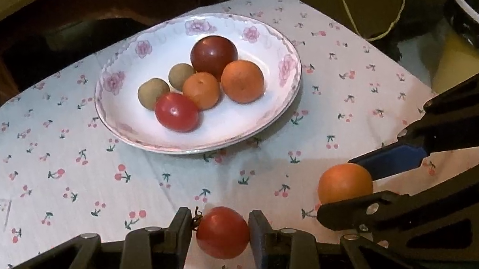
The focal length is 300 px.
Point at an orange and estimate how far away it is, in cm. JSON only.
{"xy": [242, 77], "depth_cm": 23.0}
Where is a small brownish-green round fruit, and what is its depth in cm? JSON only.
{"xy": [154, 87], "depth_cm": 24.5}
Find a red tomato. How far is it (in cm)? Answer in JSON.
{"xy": [222, 234], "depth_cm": 14.4}
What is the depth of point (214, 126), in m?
0.240
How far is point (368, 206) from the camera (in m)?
0.128
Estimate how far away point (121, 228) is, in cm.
20.1
